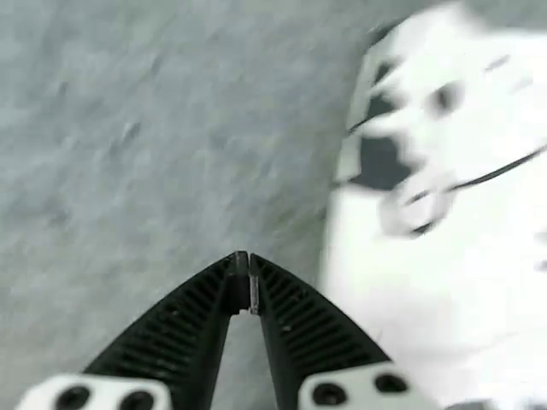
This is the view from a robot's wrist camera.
Q: What is the true 3D distance from the point at (x=102, y=172) to the blurred white shirt at (x=427, y=307) (mm)?
A: 158
Q: What's the distance from my viewpoint to the blurred white shirt at (x=427, y=307) (mm)?
A: 183
Q: How much distance lies between the point at (x=82, y=228) and the point at (x=97, y=73), point to point (mm)?
A: 64
Q: Under 81 millimeters from the camera, the point at (x=97, y=73)? True or false?
A: false
Q: If I'm looking through this camera, how far away is the point at (x=503, y=321) (mm)?
A: 190
